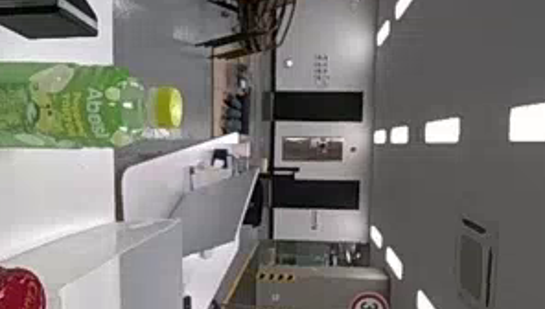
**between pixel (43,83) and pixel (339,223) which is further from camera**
pixel (339,223)

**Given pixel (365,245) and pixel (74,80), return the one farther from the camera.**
pixel (365,245)

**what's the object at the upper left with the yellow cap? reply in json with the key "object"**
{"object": "green drink bottle"}

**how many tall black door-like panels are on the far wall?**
there are two black panels on the far wall.

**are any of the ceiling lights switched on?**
yes, they're lit up

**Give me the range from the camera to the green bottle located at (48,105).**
approximately 0.9 feet

